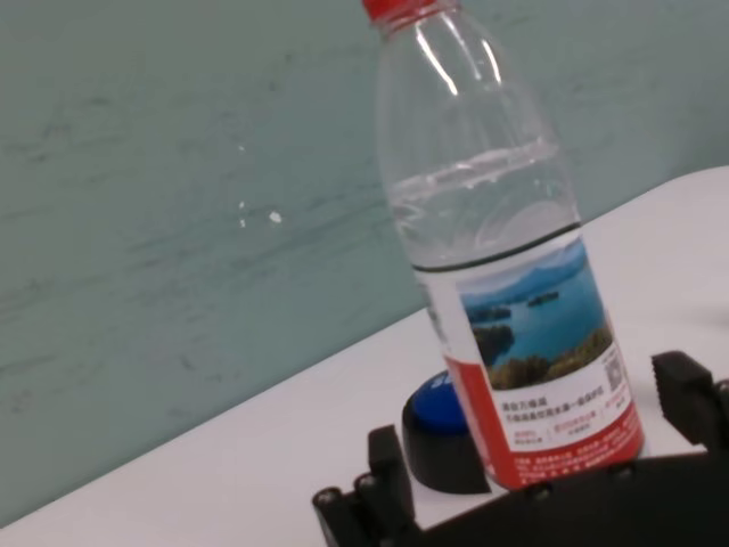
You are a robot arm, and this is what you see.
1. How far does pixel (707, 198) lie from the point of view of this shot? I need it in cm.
Close to 64 cm.
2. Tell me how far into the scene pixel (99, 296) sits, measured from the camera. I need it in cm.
Pixel (99, 296) sits about 48 cm away.
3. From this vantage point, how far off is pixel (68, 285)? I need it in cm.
The depth is 47 cm.
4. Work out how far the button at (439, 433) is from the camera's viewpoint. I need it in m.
Depth: 0.32 m.
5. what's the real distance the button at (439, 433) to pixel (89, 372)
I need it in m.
~0.28 m
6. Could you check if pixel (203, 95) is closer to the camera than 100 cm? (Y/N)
Y
